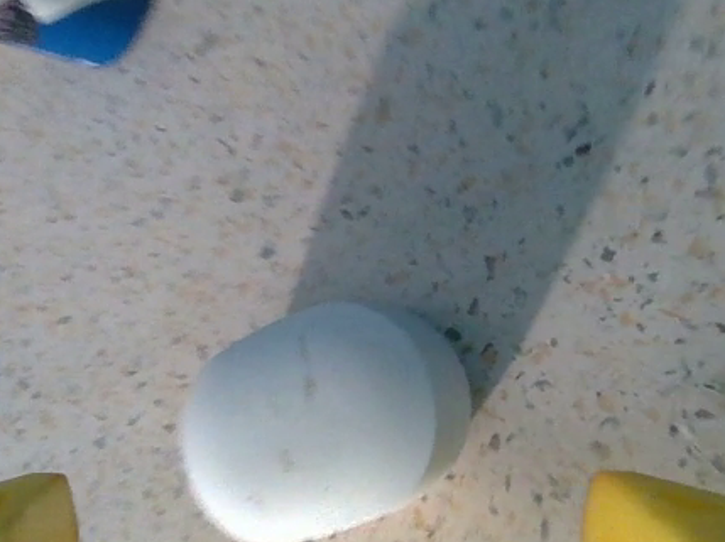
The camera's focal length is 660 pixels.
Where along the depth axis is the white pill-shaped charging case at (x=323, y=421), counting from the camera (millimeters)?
About 118 mm from the camera.
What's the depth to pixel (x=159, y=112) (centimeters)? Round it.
The camera is 18 cm from pixel (x=159, y=112).
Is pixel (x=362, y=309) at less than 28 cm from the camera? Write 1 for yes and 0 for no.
1
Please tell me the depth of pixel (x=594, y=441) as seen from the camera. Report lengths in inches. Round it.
That's 5 in.
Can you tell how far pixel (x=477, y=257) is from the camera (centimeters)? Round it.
The depth is 13 cm.
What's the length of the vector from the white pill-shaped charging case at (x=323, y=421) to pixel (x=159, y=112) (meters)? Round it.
Estimated: 0.11 m.
